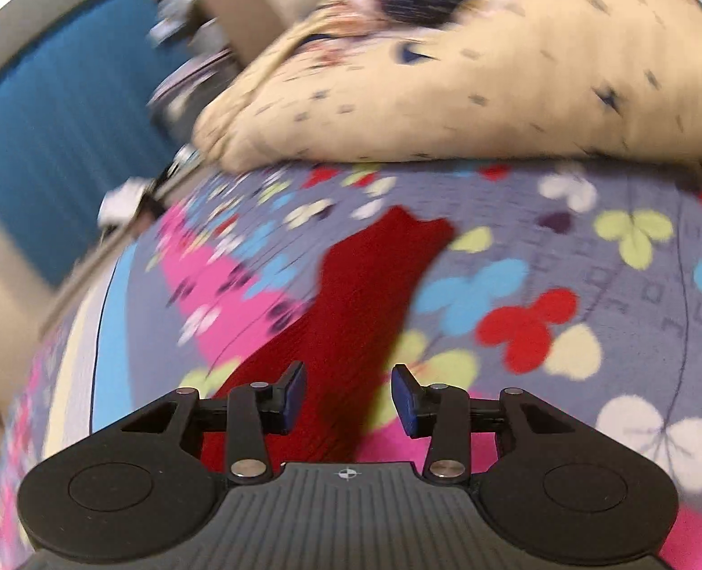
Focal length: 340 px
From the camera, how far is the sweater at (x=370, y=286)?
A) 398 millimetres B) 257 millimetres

B) 257 millimetres

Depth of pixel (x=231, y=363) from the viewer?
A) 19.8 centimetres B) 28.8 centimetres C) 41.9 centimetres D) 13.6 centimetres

B) 28.8 centimetres

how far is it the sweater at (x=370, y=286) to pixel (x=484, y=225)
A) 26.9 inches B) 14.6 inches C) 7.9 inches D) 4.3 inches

D) 4.3 inches

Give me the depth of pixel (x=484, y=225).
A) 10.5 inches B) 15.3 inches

A) 10.5 inches

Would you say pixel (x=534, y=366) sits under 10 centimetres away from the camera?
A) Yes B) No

B) No

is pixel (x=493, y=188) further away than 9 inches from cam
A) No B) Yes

B) Yes

